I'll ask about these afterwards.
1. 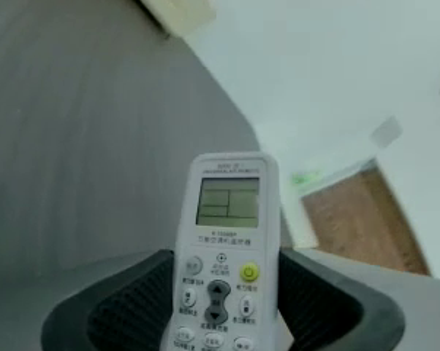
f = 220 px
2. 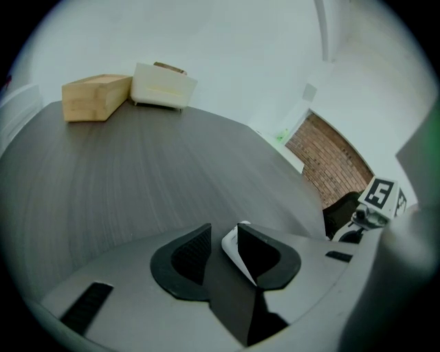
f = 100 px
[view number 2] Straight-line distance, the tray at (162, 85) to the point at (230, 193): 0.369m.
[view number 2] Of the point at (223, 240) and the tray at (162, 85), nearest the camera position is the point at (223, 240).
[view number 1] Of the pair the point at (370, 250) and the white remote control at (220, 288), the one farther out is the point at (370, 250).
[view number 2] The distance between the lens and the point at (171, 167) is 0.156m.
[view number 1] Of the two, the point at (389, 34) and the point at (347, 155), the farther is the point at (347, 155).
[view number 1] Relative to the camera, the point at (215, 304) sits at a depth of 0.092m.
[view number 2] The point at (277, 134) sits 1.371m from the camera.
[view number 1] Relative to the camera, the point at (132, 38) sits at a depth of 0.301m.
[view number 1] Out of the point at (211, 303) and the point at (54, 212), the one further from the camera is the point at (54, 212).
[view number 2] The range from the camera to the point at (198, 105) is 0.492m.
